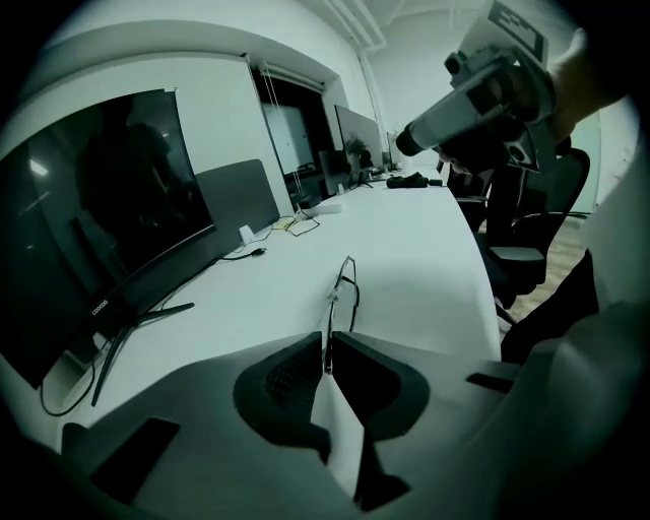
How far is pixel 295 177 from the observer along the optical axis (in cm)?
104.5

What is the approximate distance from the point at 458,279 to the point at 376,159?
125.6 centimetres

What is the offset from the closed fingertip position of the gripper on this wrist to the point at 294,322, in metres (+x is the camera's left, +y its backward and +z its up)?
(0.049, -0.078, -0.029)

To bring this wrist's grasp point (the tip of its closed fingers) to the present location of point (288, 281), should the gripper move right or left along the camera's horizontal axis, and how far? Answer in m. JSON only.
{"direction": "left", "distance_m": 0.073}

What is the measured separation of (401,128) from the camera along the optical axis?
2.631ft

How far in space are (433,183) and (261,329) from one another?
0.884 meters

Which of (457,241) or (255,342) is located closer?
(255,342)

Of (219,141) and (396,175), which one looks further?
(396,175)

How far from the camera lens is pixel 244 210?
46.3cm

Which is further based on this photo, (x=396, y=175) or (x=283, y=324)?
(x=396, y=175)

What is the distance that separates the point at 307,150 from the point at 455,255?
157.0cm

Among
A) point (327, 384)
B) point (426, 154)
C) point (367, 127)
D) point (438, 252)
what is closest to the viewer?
point (327, 384)

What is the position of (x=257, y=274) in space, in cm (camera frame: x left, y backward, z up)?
(14.4, -30.5, -3.4)

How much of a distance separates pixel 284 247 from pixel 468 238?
0.420 meters

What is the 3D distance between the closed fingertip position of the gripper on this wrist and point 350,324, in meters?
0.066

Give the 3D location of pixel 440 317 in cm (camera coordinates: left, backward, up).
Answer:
(-12.8, -14.2, -6.6)

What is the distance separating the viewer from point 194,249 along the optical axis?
356mm

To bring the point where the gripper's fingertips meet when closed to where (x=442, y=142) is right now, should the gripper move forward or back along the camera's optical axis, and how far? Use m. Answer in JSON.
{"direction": "back", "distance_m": 0.025}

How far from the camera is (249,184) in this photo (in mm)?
458

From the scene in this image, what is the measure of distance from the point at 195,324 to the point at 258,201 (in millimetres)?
432

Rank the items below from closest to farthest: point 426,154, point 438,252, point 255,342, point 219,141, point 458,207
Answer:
1. point 255,342
2. point 438,252
3. point 458,207
4. point 219,141
5. point 426,154

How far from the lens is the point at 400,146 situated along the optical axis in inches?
4.69

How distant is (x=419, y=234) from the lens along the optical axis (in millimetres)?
292

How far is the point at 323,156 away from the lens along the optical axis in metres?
0.742

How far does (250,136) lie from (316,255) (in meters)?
0.797

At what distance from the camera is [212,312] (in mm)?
232

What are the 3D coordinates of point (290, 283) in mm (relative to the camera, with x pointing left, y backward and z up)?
(60, -256, -43)
